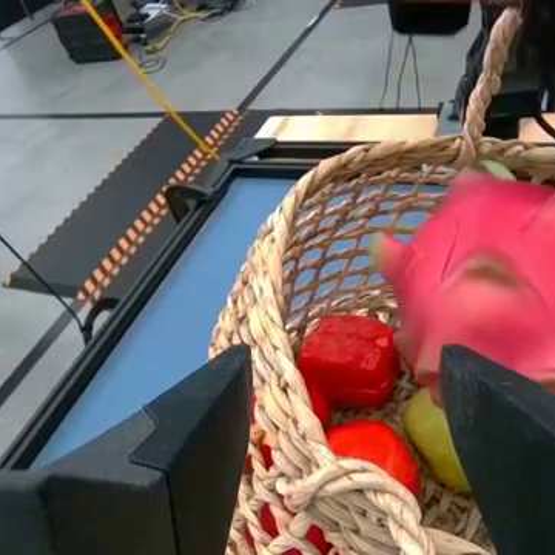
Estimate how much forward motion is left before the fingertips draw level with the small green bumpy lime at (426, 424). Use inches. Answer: Estimated 7.3 in.
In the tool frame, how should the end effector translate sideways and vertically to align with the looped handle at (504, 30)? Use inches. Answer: Aligning the claw with the looped handle at (504, 30) in gripper coordinates takes 3.7 in right and 3.5 in up.
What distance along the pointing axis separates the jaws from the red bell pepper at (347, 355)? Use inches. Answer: Around 9.8 in to go.
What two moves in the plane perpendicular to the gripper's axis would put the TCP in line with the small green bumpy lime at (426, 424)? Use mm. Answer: In gripper coordinates, pointing the fingers straight at the small green bumpy lime at (426, 424) calls for a shift of 75 mm right and 148 mm down.
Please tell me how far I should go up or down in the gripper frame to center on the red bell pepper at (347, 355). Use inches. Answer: The up/down offset of the red bell pepper at (347, 355) from the tool axis, in the gripper frame, is 5.1 in down.
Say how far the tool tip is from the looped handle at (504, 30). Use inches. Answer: The fingertips are 8.8 in from the looped handle at (504, 30).
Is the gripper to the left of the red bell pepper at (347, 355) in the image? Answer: yes
